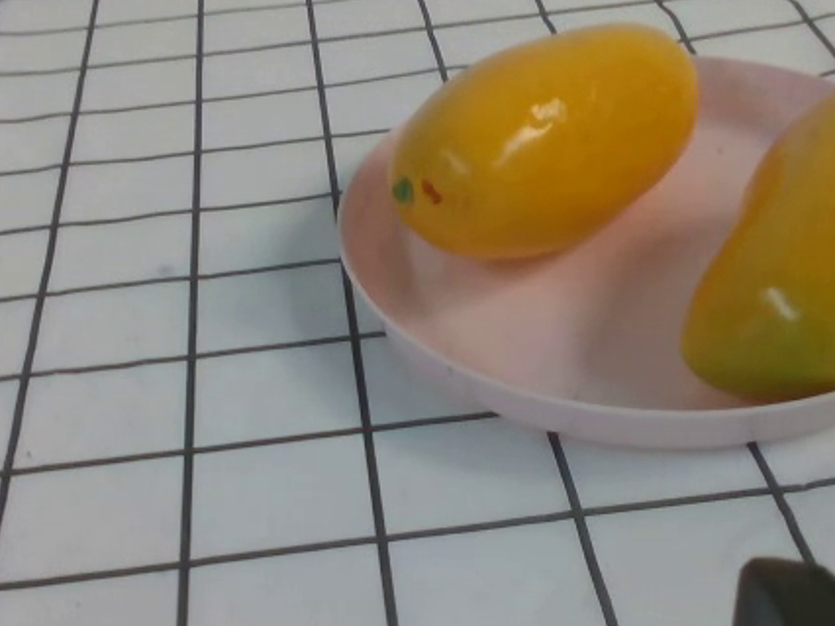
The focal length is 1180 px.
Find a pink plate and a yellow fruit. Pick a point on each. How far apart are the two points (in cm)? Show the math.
Pink plate: at (561, 342), depth: about 33.5 cm
Yellow fruit: at (547, 136), depth: about 31.8 cm
Gap in the image plane: about 5.5 cm
Depth gap = 33.5 - 31.8 = 1.7 cm
Total distance = sqrt(gap in the image plane^2 + depth gap^2) = sqrt(5.5^2 + 1.7^2) = 5.8 cm
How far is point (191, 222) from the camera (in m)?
0.404
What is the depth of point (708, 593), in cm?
26.7
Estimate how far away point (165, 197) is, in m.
0.418
